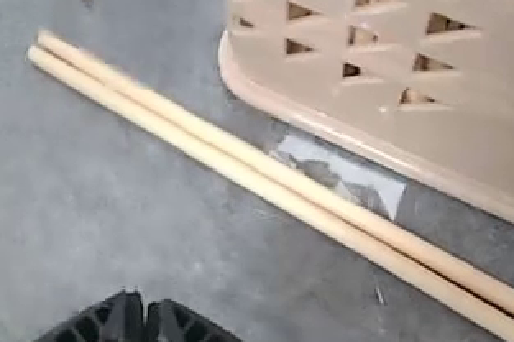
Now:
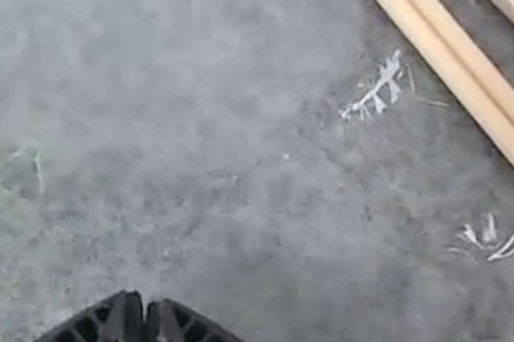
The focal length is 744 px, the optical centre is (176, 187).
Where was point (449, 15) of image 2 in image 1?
[250, 147]
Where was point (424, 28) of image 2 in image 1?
[235, 164]
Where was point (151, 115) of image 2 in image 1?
[48, 315]
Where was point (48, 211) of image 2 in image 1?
out of view
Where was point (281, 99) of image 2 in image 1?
[146, 261]
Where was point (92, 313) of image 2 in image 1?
on the gripper
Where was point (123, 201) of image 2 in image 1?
out of view
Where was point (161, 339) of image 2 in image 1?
on the gripper
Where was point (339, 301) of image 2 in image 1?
out of view
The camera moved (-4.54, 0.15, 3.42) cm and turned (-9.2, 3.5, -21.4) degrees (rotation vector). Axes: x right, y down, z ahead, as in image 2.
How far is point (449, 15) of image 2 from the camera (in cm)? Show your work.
Match in image 1: (250, 147)
Lens distortion: small
With the camera's turn undone = (250, 147) rotated by (9.2, -3.5, 21.4) degrees = (238, 50)
Disparity in x = 238 - 449 = -211 px
Pixels from centre = 238 - 176 = 62 px
Depth = (focal length × move right - pixels from centre × move ahead) / disparity = (744 × (-4.54) - 62 × 3.42) / (-211) = (-3377.76 - 212.04) / (-211) = -3589.8 / (-211) = 17.0 cm
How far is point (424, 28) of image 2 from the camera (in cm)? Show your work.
Match in image 1: (235, 164)
Lens distortion: small
With the camera's turn undone = (235, 164) rotated by (9.2, -3.5, 21.4) degrees = (218, 61)
Disparity in x = 218 - 424 = -206 px
Pixels from centre = 218 - 176 = 42 px
Depth = (focal length × move right - pixels from centre × move ahead) / disparity = (744 × (-4.54) - 42 × 3.42) / (-206) = (-3377.76 - 143.64) / (-206) = -3521.4 / (-206) = 17.1 cm
